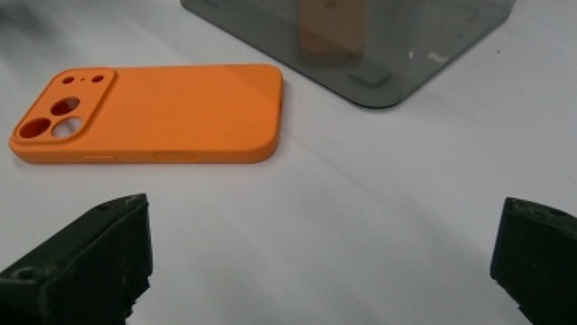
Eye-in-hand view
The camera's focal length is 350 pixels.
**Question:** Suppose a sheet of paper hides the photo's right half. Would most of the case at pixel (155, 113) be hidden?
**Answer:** no

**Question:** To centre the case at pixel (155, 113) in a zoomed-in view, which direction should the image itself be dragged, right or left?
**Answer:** right

